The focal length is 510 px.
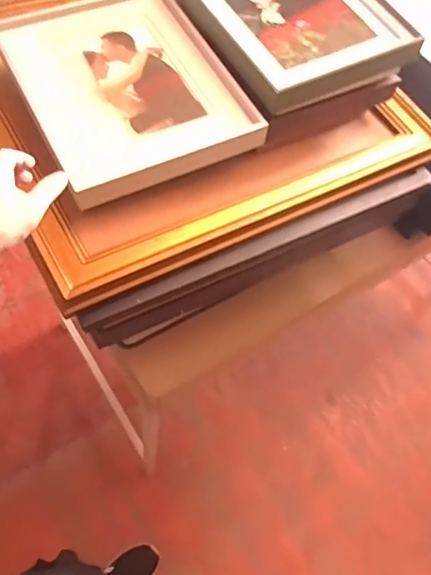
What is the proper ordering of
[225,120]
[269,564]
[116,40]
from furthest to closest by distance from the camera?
[269,564] > [116,40] > [225,120]

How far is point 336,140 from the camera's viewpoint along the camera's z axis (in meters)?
0.740

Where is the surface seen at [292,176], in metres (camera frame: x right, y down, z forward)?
(0.106, -0.149, 0.704)

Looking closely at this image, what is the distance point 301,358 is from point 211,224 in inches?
43.98

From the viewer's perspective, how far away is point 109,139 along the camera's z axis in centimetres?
59.9

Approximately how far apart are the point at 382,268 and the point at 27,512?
1.164 meters

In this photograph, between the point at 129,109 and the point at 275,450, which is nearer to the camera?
the point at 129,109

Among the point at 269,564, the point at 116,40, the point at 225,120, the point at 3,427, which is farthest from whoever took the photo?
the point at 3,427

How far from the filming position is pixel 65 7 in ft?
2.428

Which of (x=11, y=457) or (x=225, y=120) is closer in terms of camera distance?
(x=225, y=120)

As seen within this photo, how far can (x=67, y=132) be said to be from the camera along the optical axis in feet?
1.933

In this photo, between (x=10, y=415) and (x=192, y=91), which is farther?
(x=10, y=415)

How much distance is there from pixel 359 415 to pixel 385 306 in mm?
427

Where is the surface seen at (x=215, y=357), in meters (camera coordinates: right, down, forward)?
(0.000, 0.124, 0.887)

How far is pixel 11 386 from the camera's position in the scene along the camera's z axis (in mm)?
1549

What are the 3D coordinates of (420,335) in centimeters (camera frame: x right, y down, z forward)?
(71.5, 17.1, 177.8)

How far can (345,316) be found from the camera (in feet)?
5.733

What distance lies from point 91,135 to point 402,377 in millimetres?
1418

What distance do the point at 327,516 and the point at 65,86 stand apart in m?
1.324

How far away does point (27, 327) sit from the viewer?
172.7cm

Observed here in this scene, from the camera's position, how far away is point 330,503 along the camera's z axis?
1475 millimetres

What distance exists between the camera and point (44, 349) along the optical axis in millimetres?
1602

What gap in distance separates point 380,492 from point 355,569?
22.5 cm
